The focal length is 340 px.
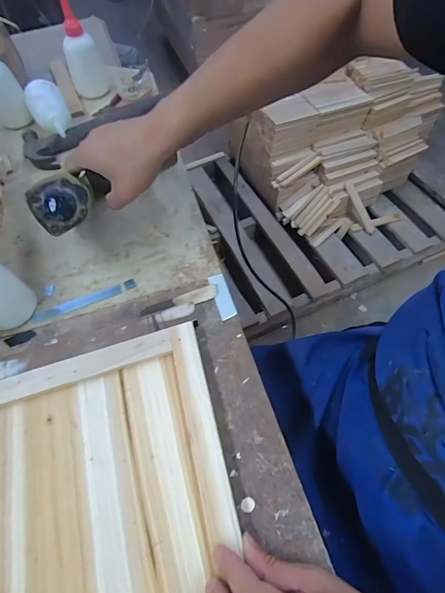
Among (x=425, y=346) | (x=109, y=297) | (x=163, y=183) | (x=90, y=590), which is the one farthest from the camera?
(x=163, y=183)

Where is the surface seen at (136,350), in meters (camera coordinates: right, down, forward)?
(-0.095, 0.059, 0.380)

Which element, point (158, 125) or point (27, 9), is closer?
point (158, 125)

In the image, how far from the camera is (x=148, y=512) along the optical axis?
0.310m

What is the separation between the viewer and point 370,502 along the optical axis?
362mm

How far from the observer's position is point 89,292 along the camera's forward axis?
45.0 centimetres

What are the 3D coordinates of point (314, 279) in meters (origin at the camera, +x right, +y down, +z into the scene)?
(0.305, -0.056, 1.138)

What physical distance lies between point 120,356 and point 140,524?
0.521 feet

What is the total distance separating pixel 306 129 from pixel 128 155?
0.946 metres

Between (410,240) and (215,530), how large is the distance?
4.014 feet

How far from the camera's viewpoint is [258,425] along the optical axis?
1.142 feet

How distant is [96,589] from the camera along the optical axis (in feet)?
0.931

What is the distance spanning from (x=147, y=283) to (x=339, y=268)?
86.2cm

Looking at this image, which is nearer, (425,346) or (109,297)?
(425,346)

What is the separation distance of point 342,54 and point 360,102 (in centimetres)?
93.2

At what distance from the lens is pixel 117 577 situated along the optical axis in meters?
0.287

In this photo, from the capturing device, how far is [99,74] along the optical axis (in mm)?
638

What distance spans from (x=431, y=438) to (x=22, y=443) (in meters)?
0.386

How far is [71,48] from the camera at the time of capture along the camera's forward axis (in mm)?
594

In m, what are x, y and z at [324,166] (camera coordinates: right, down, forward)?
(0.348, -0.442, 1.171)

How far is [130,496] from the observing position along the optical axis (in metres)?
0.317

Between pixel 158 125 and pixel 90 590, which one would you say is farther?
pixel 158 125

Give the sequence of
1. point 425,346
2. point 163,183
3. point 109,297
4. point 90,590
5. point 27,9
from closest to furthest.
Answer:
point 90,590
point 425,346
point 109,297
point 163,183
point 27,9
